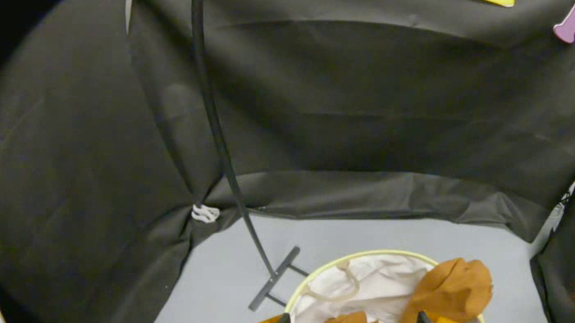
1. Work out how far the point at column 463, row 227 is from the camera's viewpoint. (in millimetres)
904mm
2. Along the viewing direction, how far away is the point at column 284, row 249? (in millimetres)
1024mm
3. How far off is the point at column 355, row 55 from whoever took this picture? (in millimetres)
609mm
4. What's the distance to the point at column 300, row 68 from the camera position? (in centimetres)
66.6cm
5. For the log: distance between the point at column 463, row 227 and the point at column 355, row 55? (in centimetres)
91.1cm
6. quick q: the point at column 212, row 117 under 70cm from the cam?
yes
